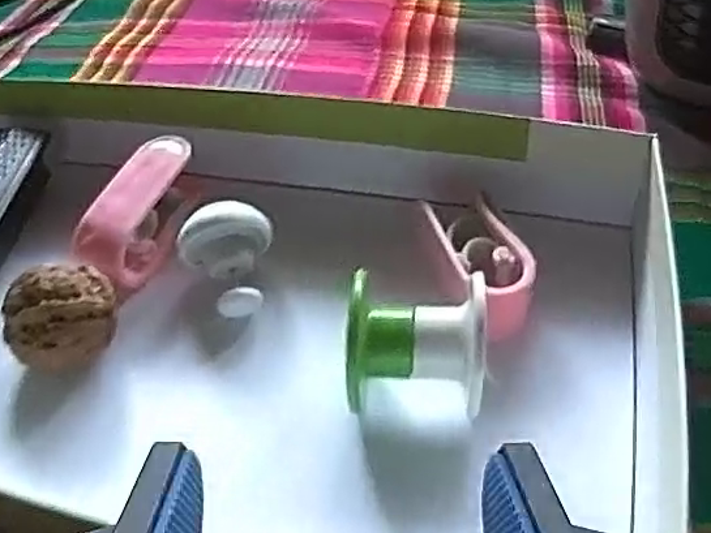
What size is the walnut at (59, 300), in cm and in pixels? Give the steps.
True size ≈ 2.7 cm
Edges: (59, 263), (59, 370)
Size in the image = 370 - 263 = 107 px
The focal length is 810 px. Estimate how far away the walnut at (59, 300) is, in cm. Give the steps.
Depth = focal length · true size / size in the image = 810 · 2.7 / 107 = 20.4 cm
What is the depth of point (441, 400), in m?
0.193
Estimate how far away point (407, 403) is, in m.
0.193
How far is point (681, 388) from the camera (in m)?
0.149
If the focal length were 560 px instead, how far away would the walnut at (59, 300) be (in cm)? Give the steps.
Depth = focal length · true size / size in the image = 560 · 2.7 / 107 = 14.1 cm
